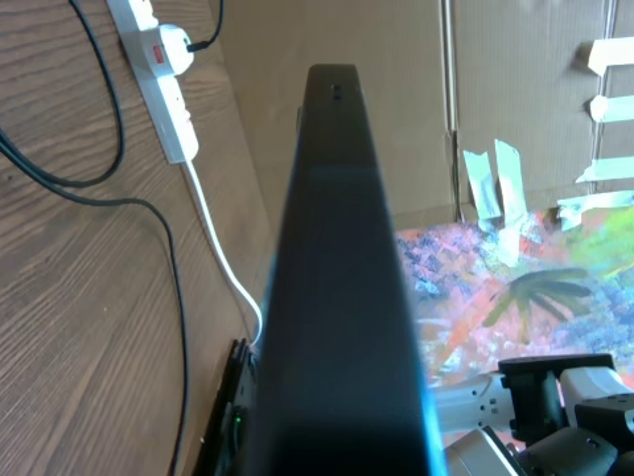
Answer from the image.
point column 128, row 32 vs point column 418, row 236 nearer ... point column 128, row 32
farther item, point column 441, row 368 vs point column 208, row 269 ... point column 441, row 368
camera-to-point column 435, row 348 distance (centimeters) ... 119.3
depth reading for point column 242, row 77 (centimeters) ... 88.2
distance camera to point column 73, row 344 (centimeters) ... 32.8
